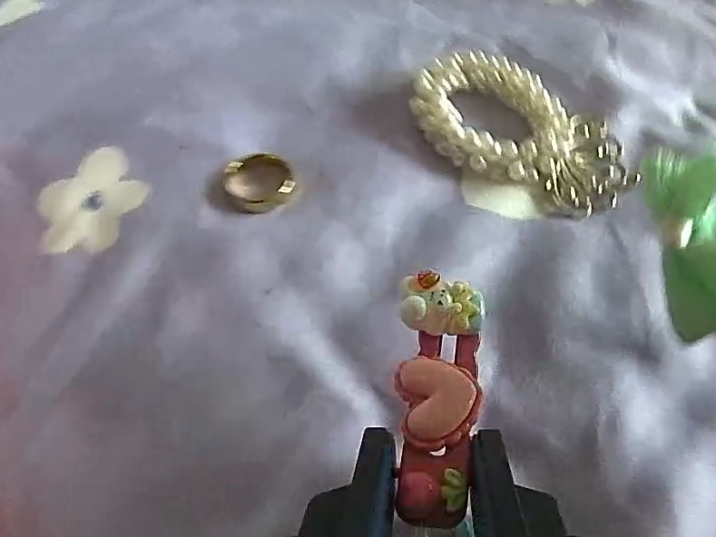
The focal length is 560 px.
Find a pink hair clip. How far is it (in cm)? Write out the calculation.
Pixel: (443, 397)
Endpoints: (401, 398), (482, 399)
Span in the image = √((482 − 401)² + (399 − 398)²) = 81 px
Physical span ≈ 1.7 cm
Distance = focal length × physical span ÷ span in the image = 560 × 1.7 ÷ 81 = 11.8 cm
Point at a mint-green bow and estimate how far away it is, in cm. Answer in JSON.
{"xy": [710, 267], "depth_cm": 10.6}
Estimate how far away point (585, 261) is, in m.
0.179
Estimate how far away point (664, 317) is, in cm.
16.9
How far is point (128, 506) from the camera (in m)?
0.124
